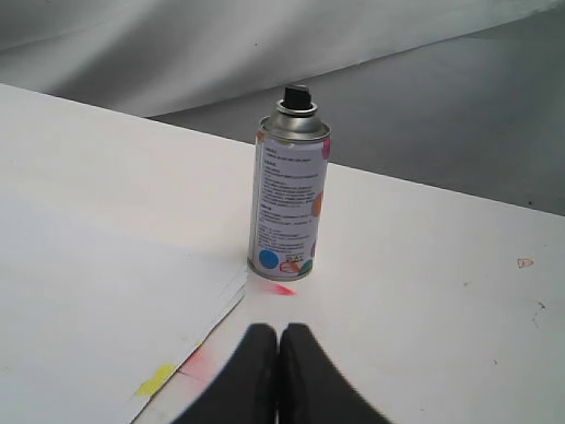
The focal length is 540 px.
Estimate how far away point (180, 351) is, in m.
0.382
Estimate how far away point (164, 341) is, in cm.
38.8
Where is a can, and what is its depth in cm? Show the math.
Location: (290, 199)
Edges: (282, 281), (297, 85)
Size in pixels = √((297 − 282)² + (281 − 85)²) = 197 px
Physical size ≈ 16.4 cm
Depth = focal length × physical size ÷ size in pixels = 540 × 16.4 ÷ 197 = 45.0 cm
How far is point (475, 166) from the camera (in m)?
0.917
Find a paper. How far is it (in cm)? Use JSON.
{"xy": [54, 317], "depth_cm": 40.1}
